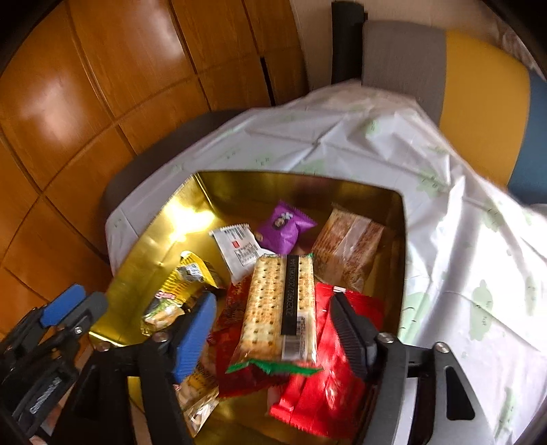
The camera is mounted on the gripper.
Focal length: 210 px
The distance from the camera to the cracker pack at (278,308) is 14cm.
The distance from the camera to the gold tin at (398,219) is 18cm.
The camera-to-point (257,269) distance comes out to 17cm.
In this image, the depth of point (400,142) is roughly 31cm.
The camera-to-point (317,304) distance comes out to 15cm.
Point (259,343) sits 12cm from the camera.
